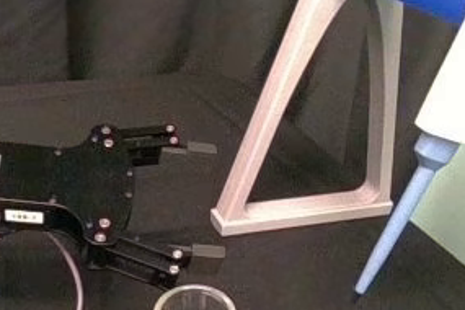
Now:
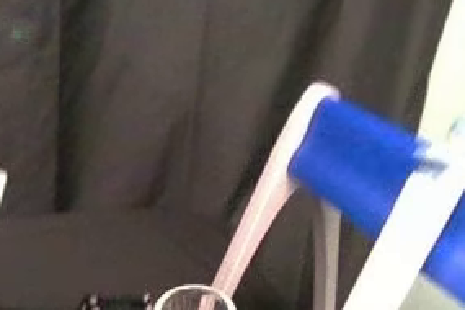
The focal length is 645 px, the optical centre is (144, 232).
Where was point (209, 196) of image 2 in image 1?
[241, 55]
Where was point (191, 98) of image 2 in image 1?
out of view
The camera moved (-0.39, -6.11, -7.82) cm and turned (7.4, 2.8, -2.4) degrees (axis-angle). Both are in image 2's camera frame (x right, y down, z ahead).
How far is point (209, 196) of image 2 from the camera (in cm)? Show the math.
In image 1: (241, 55)
Lens distortion: small
Corrected for the turn = (241, 55) rotated by (-7.4, -2.8, 2.4) degrees = (212, 146)
Shift in y = 146 - 196 = -50 px
Pixels from centre = 146 - 232 = -86 px
Depth = (focal length * move down - pixels from centre * move ahead) / shift = (645 * (-6.11) - (-86) * (-7.82)) / (-50) = (-3940.95 - 672.52) / (-50) = -4613.47 / (-50) = 92.3 cm
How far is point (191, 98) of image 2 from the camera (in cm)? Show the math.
In image 1: out of view, so can't triangulate
Depth by eye ≈ 84.0 cm
